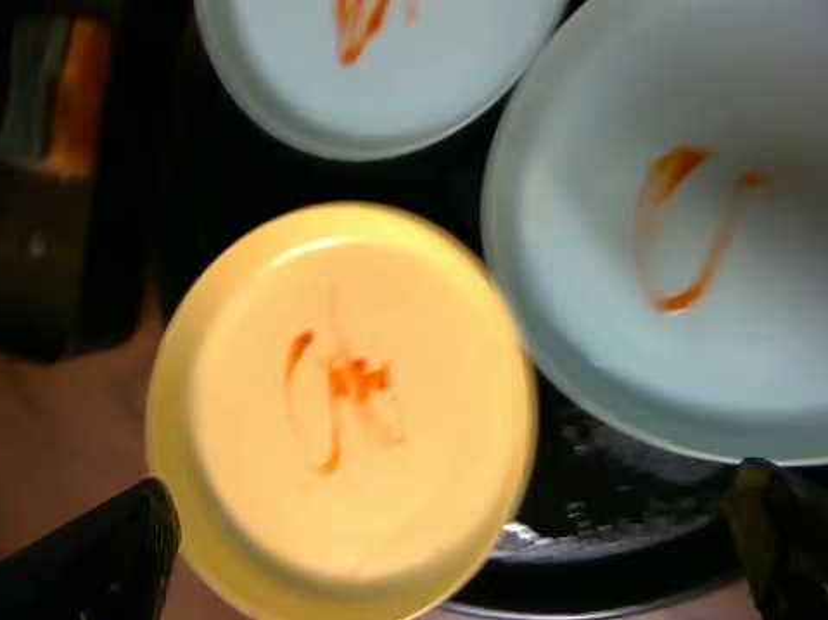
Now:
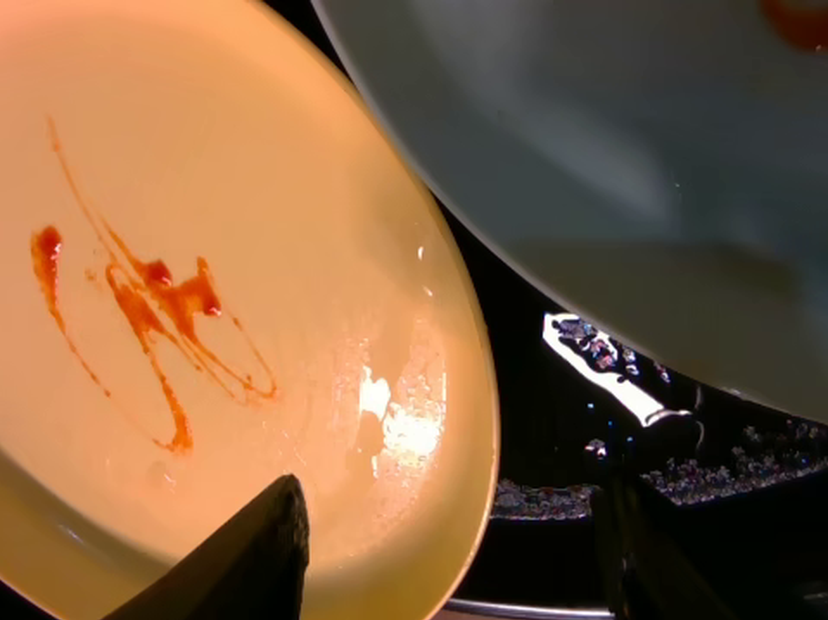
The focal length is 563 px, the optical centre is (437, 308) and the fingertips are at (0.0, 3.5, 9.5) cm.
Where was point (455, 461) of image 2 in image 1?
[487, 510]
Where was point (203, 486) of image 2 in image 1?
[327, 498]
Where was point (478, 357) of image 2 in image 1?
[520, 447]
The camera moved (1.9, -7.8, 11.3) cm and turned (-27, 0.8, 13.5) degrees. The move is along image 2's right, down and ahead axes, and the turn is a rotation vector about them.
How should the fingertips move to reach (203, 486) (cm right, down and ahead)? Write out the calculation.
Match in image 1: (327, 498)
Lens distortion: small
With the camera's turn undone = (327, 498) rotated by (27, -0.8, -13.5) degrees = (339, 248)
Parallax in y = 248 - 486 = -238 px
Pixels from centre = 248 - 308 = -60 px
Depth = (focal length * move down - pixels from centre * move ahead) / parallax = (563 * (-7.8) - (-60) * 11.3) / (-238) = (-4391.4 - (-678)) / (-238) = -3713.4 / (-238) = 15.6 cm
Right of the camera = (x - centre x) * depth / focal length = (203 - 437) * 15.6 / 563 = -6.5 cm
Down from the camera = (y - centre y) * depth / focal length = (486 - 308) * 15.6 / 563 = 4.9 cm
Offset = (right, down, depth) - fingertips = (-6.5, 4.9, 15.6) - (0.0, 3.5, 9.5) = (-6.5, 1.4, 6.1) cm
Would closing now pinch that exact spot? no
